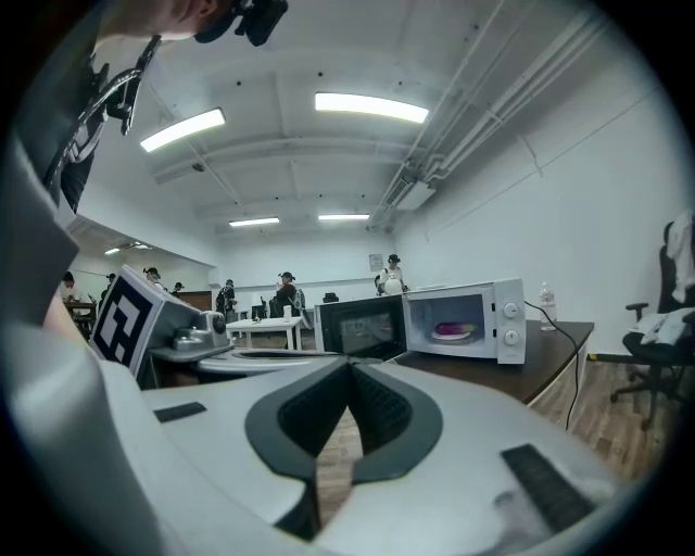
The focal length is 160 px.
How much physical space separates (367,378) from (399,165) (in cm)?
362.6

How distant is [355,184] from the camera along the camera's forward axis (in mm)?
3317

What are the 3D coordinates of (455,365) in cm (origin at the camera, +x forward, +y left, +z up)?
(43.5, -34.3, -29.1)

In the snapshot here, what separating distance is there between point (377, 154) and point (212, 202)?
386.7 cm

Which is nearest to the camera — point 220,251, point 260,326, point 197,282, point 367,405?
point 367,405

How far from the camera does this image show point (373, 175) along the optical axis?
3081mm

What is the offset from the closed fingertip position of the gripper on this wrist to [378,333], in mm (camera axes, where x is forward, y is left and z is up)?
(451, -111, -155)

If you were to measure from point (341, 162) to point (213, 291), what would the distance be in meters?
4.982

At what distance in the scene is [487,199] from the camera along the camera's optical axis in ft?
6.170

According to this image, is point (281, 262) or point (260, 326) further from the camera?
point (281, 262)

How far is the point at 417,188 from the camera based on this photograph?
9.125 feet

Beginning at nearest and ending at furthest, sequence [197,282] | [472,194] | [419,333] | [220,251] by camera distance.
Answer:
[419,333]
[472,194]
[197,282]
[220,251]

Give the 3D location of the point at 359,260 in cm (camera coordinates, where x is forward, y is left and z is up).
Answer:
(488.1, -33.0, 45.3)

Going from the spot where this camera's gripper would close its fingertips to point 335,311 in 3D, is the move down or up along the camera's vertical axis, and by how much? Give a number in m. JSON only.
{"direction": "down", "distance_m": 0.053}

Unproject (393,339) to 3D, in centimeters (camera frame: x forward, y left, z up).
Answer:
(59.1, -17.0, -24.5)

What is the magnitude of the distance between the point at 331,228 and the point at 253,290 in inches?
115.45

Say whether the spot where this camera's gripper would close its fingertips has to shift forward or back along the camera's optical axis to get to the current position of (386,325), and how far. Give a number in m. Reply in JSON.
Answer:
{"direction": "forward", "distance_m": 0.477}

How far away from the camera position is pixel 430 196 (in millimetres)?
3015

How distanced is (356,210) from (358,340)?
13.346 feet

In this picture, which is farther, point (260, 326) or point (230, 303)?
point (230, 303)

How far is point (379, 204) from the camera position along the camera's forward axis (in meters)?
3.581

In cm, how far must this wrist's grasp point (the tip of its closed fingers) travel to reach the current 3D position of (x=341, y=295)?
466.3

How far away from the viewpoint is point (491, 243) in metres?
1.952

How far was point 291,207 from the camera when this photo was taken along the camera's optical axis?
12.948ft

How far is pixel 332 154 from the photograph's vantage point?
2368 mm

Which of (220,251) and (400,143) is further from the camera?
(220,251)

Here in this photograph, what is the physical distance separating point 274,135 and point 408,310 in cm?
302.5
